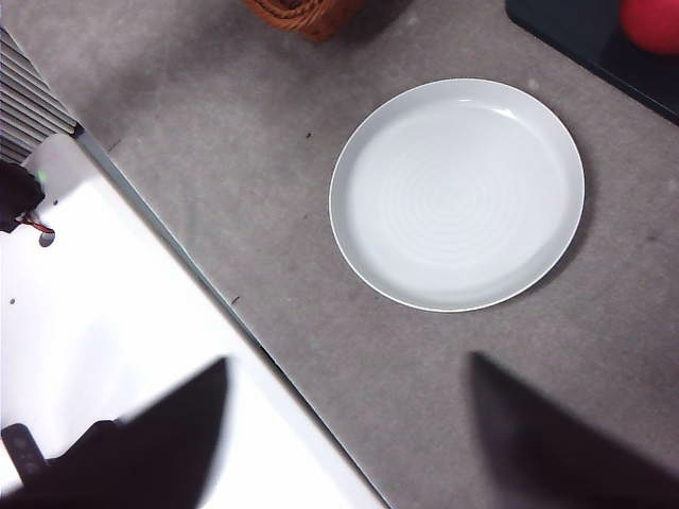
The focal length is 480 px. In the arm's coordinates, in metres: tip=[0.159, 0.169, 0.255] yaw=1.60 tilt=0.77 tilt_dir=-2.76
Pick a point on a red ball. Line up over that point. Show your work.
Red ball: pixel (649, 21)
Going straight down, the gripper lands at: (453, 405)
Gap right in the image ≈ 0.150 m
Gap up in the image ≈ 0.240 m
Image right, in the arm's axes = (cos(yaw), sin(yaw)) = (cos(1.60), sin(1.60)) = (-0.029, 1.000)
Image up, in the arm's axes = (-sin(yaw), cos(yaw)) = (-1.000, -0.029)
Move = gap right × image right + gap up × image up = 0.150 × (-0.029, 1.000) + 0.240 × (-1.000, -0.029) = (-0.244, 0.143) m
Goal = tip + move = (0.159, 0.169) + (-0.244, 0.143) = (-0.085, 0.312) m
Length of the move = √((-0.244)² + 0.143²) = 0.283 m
Lined up before moving (within 0.02 m)? 0.283 ≥ 0.02, so no
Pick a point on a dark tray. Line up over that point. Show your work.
Dark tray: pixel (584, 29)
Going straight down, the gripper lands at: (453, 405)
Gap right in the image ≈ 0.120 m
Gap up in the image ≈ 0.280 m
Image right, in the arm's axes = (cos(yaw), sin(yaw)) = (cos(1.60), sin(1.60)) = (-0.029, 1.000)
Image up, in the arm's axes = (-sin(yaw), cos(yaw)) = (-1.000, -0.029)
Move = gap right × image right + gap up × image up = 0.120 × (-0.029, 1.000) + 0.280 × (-1.000, -0.029) = (-0.283, 0.112) m
Goal = tip + move = (0.159, 0.169) + (-0.283, 0.112) = (-0.124, 0.281) m
Length of the move = √((-0.283)² + 0.112²) = 0.304 m
Lined up before moving (within 0.02 m)? 0.304 ≥ 0.02, so no
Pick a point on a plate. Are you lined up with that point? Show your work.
Plate: pixel (458, 182)
Going straight down, the gripper lands at: (453, 405)
Gap right in the image ≈ 0.016 m
Gap up in the image ≈ 0.165 m
Image right, in the arm's axes = (cos(yaw), sin(yaw)) = (cos(1.60), sin(1.60)) = (-0.029, 1.000)
Image up, in the arm's axes = (-sin(yaw), cos(yaw)) = (-1.000, -0.029)
Move = gap right × image right + gap up × image up = 0.016 × (-0.029, 1.000) + 0.165 × (-1.000, -0.029) = (-0.165, 0.011) m
Goal = tip + move = (0.159, 0.169) + (-0.165, 0.011) = (-0.006, 0.180) m
Length of the move = √((-0.165)² + 0.011²) = 0.165 m
Lined up (within 0.02 m)? 0.165 ≥ 0.02, so no
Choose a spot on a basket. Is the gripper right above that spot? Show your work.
Basket: pixel (314, 18)
Going straight down, the gripper lands at: (453, 405)
Gap right in the image ≈ -0.084 m
Gap up in the image ≈ 0.298 m
Image right, in the arm's axes = (cos(yaw), sin(yaw)) = (cos(1.60), sin(1.60)) = (-0.029, 1.000)
Image up, in the arm's axes = (-sin(yaw), cos(yaw)) = (-1.000, -0.029)
Move = gap right × image right + gap up × image up = -0.084 × (-0.029, 1.000) + 0.298 × (-1.000, -0.029) = (-0.296, -0.093) m
Goal = tip + move = (0.159, 0.169) + (-0.296, -0.093) = (-0.137, 0.076) m
Length of the move = √((-0.296)² + (-0.093)²) = 0.310 m
Lined up (within 0.02 m)? 0.310 ≥ 0.02, so no
